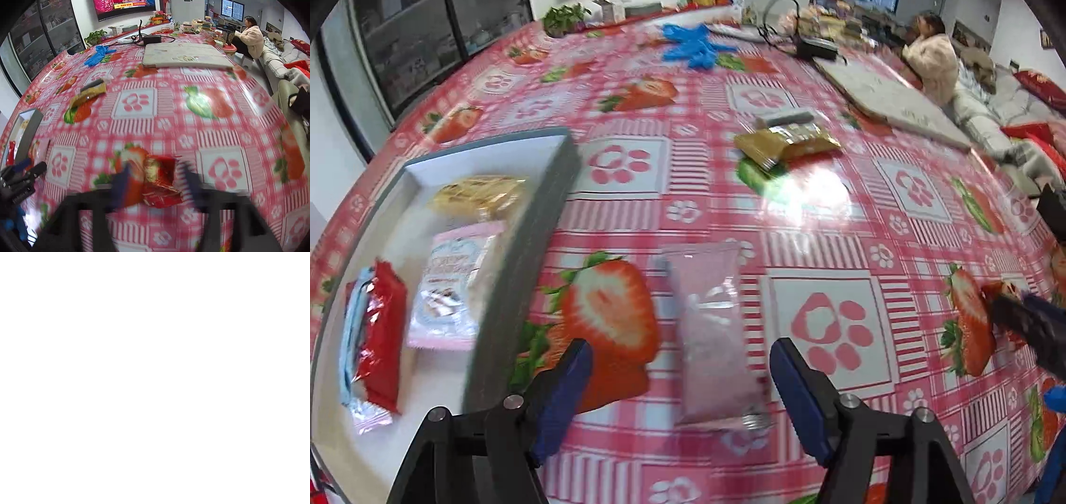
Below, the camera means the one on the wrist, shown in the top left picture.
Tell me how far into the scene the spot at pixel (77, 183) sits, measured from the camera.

13.2 centimeters

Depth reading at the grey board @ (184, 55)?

26.8 centimeters

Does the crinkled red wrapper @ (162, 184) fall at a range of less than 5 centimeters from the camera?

No

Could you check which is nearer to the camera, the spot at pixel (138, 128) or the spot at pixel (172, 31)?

The spot at pixel (138, 128)

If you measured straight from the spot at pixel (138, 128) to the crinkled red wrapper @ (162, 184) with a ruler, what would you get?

8.7 centimeters

